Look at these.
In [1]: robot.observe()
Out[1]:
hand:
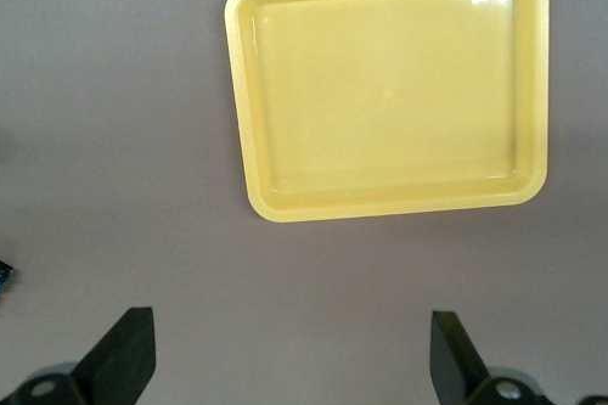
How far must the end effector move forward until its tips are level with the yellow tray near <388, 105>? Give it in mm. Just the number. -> 374
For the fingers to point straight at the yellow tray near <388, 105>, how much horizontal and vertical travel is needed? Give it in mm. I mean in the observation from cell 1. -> right: 81 and up: 66
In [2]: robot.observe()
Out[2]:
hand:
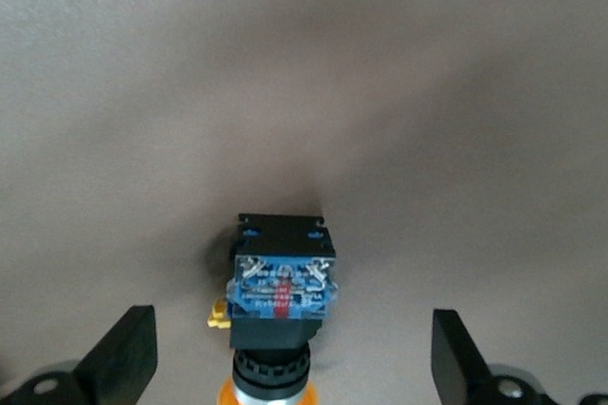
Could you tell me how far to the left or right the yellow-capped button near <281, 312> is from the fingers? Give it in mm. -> left: 5
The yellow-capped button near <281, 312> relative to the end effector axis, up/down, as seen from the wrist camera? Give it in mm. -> up: 9
